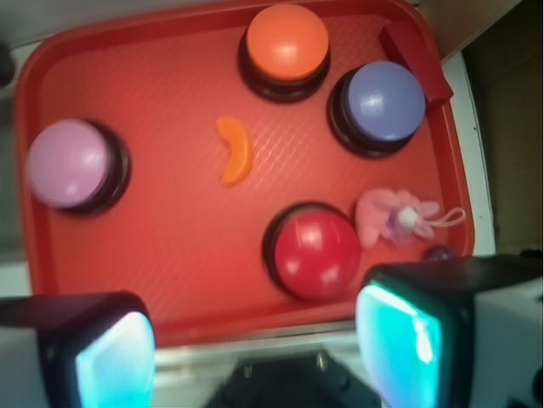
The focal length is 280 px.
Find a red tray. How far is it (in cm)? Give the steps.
Pixel: (155, 76)
Opposite edges: (22, 203), (455, 131)
Apparent size = √((455 - 22)² + (203 - 131)²) = 439 px
Real size ≈ 43.3 cm
Distance = focal length · real size / apparent size = 280 · 43.3 / 439 = 27.6 cm
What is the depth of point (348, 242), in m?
0.245
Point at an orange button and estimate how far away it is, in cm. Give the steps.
Pixel: (287, 37)
Opposite edges: (246, 42), (328, 42)
Apparent size = 328 - 246 = 82 px
Real size ≈ 6.9 cm
Distance = focal length · real size / apparent size = 280 · 6.9 / 82 = 23.6 cm
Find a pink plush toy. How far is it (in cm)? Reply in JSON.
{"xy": [388, 214], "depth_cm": 25.5}
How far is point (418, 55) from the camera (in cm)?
25.5
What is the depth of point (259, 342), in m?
0.258
